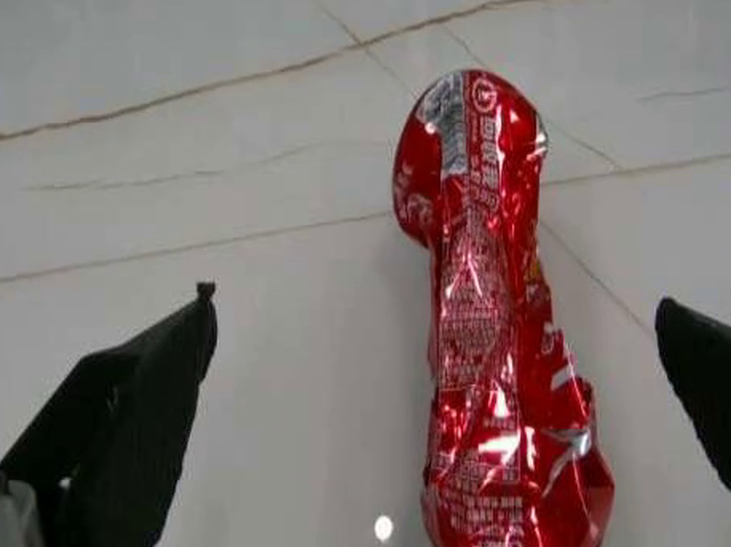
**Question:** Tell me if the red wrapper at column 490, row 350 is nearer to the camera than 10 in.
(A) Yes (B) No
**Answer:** A

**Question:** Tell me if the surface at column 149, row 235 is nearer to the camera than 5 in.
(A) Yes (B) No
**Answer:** B

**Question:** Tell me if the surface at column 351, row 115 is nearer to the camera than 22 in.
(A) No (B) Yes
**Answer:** B

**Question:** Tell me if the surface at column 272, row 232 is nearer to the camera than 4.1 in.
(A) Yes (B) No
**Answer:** B

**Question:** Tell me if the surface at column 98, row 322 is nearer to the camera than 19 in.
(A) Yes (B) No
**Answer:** A

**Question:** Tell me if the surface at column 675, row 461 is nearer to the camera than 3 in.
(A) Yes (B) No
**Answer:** B

